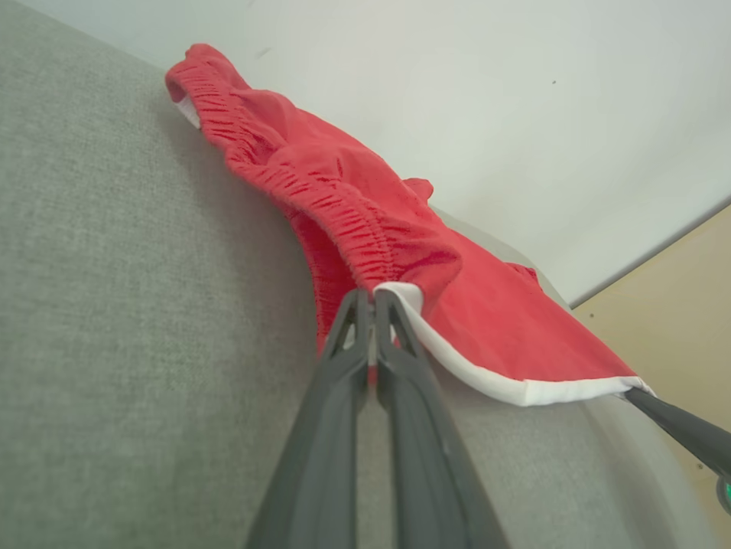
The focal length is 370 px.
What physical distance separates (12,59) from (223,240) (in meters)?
0.115

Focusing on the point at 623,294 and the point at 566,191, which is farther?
the point at 623,294

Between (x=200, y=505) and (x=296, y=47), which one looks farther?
(x=296, y=47)

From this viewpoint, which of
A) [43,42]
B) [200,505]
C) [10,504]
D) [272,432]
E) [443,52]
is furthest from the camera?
[443,52]

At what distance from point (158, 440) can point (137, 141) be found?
0.132 m

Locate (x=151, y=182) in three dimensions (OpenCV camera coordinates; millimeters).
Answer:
(-87, -37, 149)

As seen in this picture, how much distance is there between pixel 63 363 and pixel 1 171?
0.068m

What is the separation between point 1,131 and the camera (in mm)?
118

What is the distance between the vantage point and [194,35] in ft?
1.263

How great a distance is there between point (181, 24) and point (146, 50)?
0.152 feet

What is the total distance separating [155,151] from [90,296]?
0.293ft

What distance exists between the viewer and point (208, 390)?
0.107m

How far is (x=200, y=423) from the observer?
3.94 inches

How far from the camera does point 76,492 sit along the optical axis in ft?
0.241

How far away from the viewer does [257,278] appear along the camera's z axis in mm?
153

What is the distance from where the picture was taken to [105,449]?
0.269 ft

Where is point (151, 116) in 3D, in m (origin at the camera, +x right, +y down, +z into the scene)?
(-0.107, -0.079, 0.184)

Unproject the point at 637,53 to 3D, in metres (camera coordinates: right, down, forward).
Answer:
(0.424, -0.346, 0.583)

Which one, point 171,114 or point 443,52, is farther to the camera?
point 443,52

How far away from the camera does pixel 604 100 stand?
63.4cm

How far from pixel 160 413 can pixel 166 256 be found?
0.057 meters

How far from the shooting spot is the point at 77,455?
7.7 centimetres

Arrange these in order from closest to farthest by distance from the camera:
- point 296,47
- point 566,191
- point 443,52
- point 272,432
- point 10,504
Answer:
point 10,504, point 272,432, point 296,47, point 443,52, point 566,191
